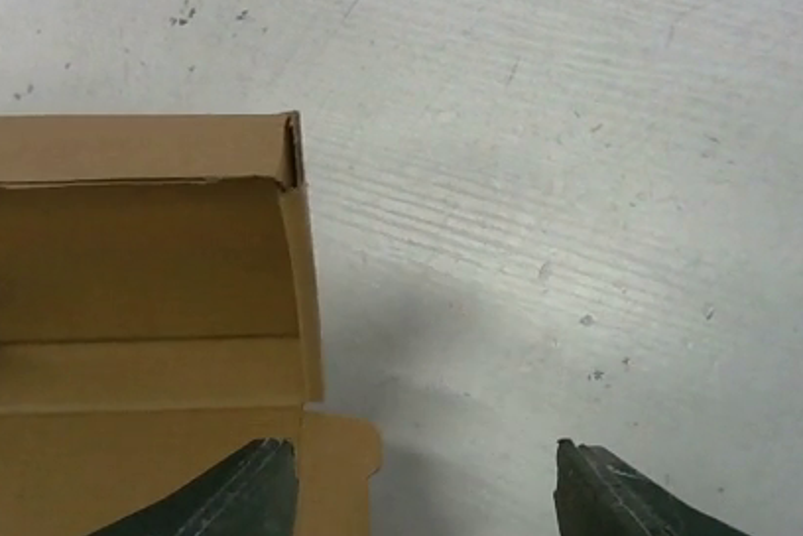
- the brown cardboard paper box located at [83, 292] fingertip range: 11.0 centimeters
